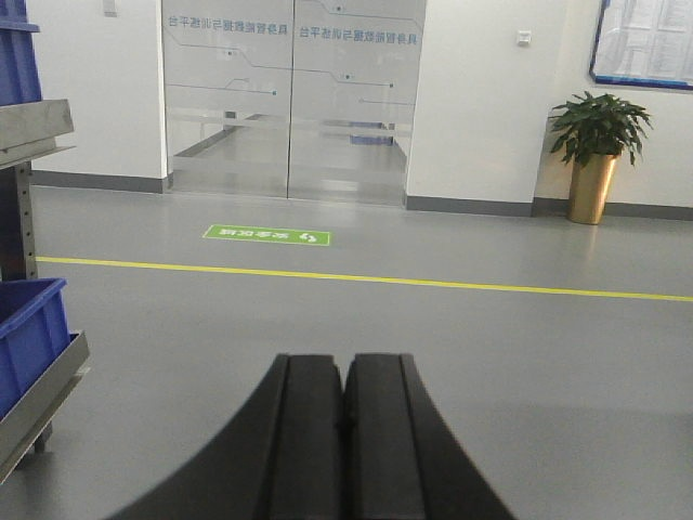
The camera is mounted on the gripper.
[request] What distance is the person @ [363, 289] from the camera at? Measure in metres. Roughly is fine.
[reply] The camera can't see the person from here.
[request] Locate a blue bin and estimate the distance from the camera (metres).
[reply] [26, 341], 1.0 metres
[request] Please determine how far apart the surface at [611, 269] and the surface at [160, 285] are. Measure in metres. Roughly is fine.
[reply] 2.4 metres
